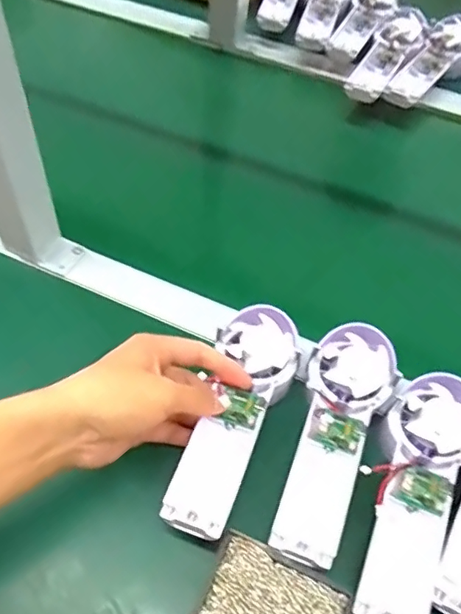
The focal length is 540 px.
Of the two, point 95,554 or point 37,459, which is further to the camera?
point 95,554

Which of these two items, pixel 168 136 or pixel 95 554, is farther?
pixel 168 136

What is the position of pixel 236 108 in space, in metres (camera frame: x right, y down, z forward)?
(0.009, -0.308, 0.869)

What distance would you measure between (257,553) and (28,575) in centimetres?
18.2

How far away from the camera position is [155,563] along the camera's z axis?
0.405 meters

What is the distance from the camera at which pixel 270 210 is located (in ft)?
2.532

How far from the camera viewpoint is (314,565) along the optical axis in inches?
13.22

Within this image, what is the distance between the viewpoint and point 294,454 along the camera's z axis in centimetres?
37.4

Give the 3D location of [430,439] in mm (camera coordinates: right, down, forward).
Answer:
(140, 93, 379)

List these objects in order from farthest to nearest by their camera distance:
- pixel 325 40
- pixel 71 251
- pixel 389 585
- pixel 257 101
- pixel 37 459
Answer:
pixel 257 101 → pixel 325 40 → pixel 71 251 → pixel 389 585 → pixel 37 459

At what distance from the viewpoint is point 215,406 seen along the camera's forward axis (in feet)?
1.234

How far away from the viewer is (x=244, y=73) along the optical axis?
83.8 cm

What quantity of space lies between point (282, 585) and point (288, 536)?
1.19 inches

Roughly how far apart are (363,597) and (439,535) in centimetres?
7.1

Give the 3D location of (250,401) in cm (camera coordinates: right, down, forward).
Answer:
(1.5, 7.0, 39.1)

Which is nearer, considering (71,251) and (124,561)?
(124,561)

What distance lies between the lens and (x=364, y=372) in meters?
0.407

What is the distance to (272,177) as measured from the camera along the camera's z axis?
30.06 inches

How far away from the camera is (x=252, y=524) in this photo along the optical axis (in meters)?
0.344

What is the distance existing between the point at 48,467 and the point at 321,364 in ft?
0.709

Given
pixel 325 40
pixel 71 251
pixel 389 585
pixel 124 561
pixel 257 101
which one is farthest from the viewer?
pixel 257 101

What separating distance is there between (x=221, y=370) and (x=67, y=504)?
0.160 meters

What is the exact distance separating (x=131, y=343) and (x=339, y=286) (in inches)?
19.48
